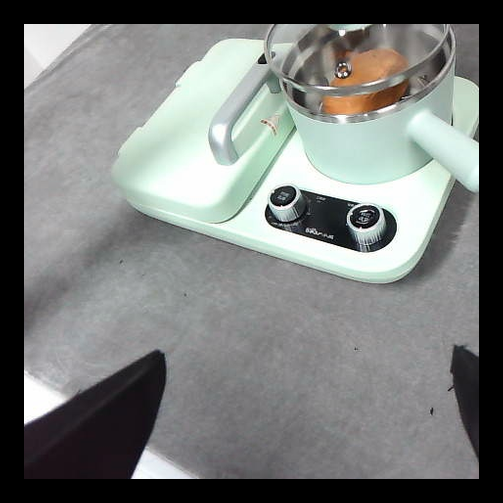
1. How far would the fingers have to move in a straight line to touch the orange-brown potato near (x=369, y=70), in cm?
~32.8 cm
